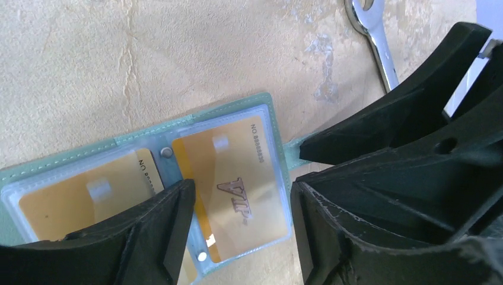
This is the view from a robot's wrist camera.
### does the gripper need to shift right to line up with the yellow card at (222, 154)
no

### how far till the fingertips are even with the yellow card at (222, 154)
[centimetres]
approximately 2 cm

